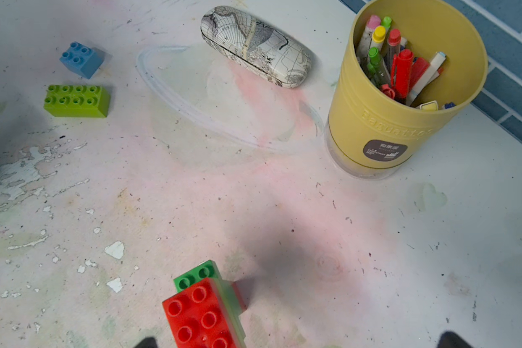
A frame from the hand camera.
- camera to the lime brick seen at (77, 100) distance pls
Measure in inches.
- 14.1 inches
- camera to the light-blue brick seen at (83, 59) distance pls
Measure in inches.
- 14.9 inches
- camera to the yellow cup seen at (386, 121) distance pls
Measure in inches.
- 9.5 inches
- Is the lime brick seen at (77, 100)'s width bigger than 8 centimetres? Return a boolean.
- False
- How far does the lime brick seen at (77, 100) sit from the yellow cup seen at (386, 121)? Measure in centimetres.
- 37.5 centimetres
